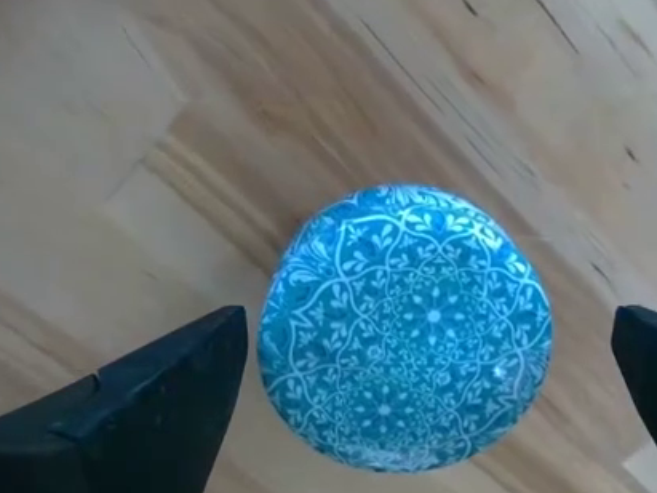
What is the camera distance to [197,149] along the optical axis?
0.134 metres

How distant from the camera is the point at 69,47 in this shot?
128 mm

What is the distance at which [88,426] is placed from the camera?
63 millimetres

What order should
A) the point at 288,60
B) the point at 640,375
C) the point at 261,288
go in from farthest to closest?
the point at 261,288
the point at 288,60
the point at 640,375

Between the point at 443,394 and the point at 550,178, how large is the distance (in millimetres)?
66

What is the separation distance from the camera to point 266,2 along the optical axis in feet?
0.402

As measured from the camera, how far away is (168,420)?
7.9 centimetres

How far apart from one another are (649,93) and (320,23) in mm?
86

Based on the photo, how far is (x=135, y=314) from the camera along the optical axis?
15.0cm

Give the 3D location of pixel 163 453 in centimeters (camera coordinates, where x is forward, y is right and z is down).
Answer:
(7.8, -2.3, 3.0)

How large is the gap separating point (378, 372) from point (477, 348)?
0.021 meters

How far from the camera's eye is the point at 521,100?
0.125m

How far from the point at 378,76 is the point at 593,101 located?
0.184 ft

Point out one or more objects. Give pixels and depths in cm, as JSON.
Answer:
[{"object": "light-blue holder", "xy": [406, 327], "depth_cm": 10.3}]

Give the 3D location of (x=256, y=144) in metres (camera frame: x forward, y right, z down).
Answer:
(0.133, -0.018, -0.026)

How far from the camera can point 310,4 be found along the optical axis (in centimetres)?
12.2

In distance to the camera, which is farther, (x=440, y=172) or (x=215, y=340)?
(x=440, y=172)
